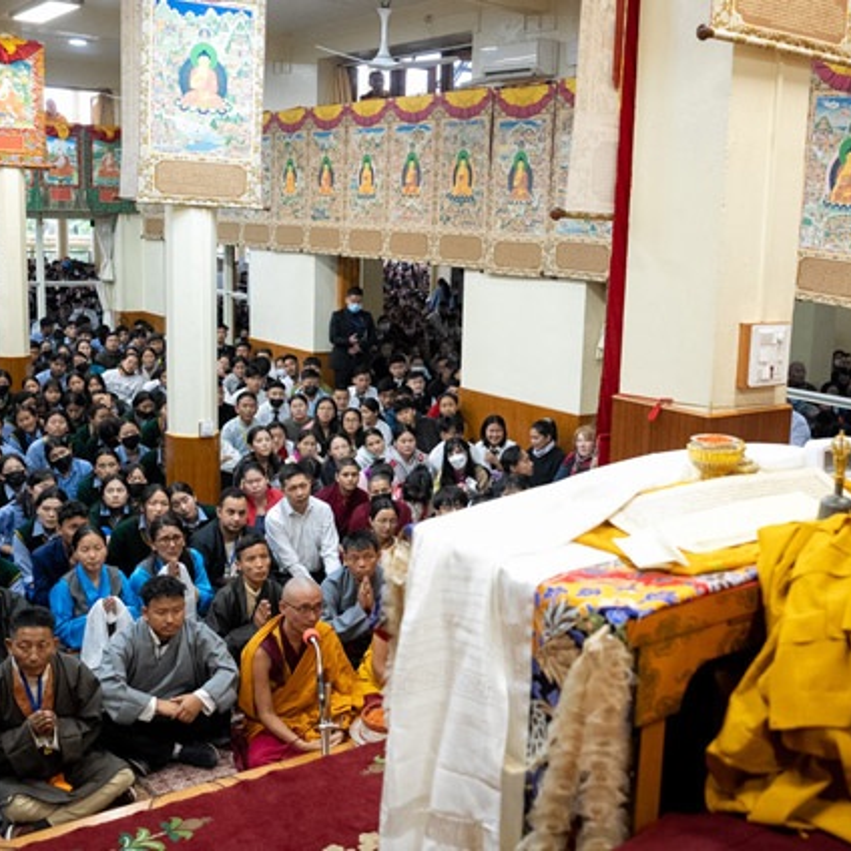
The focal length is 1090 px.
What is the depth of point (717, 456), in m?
2.432
